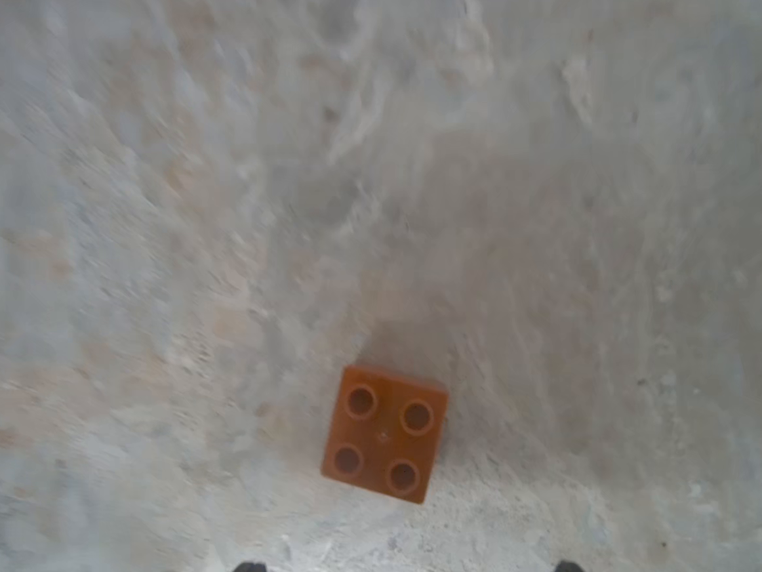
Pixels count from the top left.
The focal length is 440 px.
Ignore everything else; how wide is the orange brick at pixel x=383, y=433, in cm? about 3 centimetres
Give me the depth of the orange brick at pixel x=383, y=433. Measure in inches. about 5 inches
